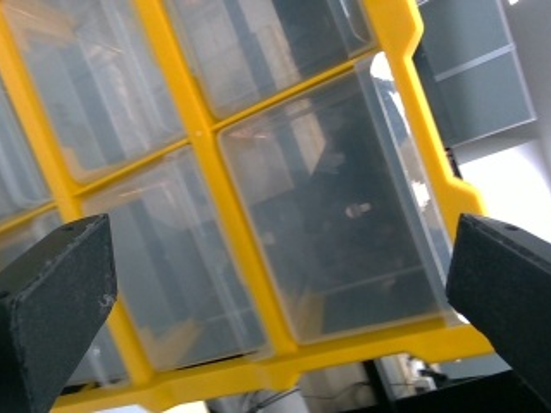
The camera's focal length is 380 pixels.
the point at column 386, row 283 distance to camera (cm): 18
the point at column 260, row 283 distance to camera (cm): 19
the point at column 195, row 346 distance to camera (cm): 21
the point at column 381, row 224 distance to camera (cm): 17
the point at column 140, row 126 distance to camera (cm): 19
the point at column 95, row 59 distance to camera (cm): 19
